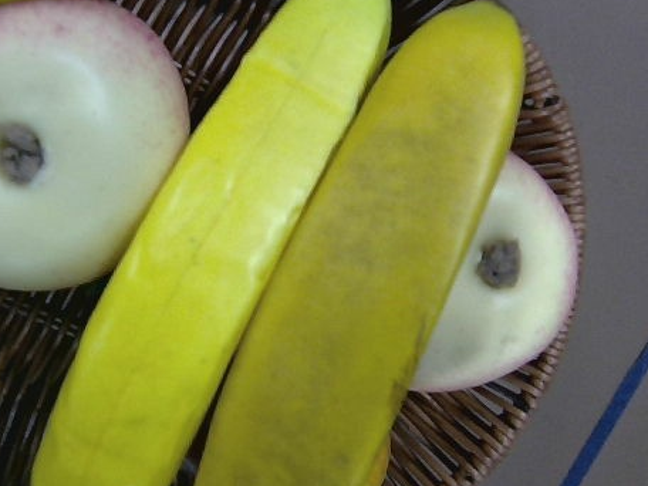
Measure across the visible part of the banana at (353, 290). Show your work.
True span ≈ 3.5 cm
Edges: (280, 260), (432, 324)
Apparent span = √((432 − 280)² + (324 − 260)²) = 165 px
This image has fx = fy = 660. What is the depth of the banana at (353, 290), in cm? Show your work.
Distance = focal length × true span ÷ apparent span = 660 × 3.5 ÷ 165 = 14.0 cm
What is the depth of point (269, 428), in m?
0.146
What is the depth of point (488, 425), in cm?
24.2
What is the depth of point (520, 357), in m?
0.186
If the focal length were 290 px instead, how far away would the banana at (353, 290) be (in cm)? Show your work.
Distance = focal length × true span ÷ apparent span = 290 × 3.5 ÷ 165 = 6.2 cm
